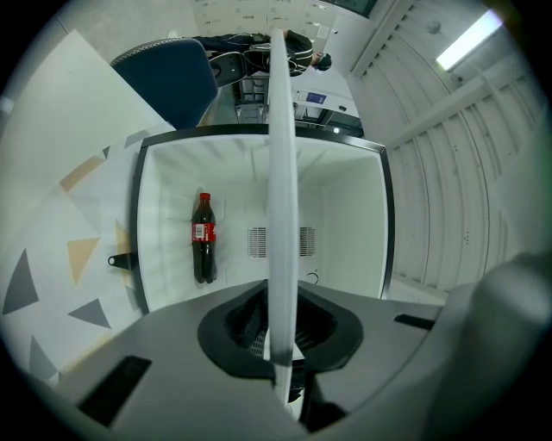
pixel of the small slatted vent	(x=259, y=243)
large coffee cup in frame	No.
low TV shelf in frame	No.
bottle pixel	(x=203, y=239)
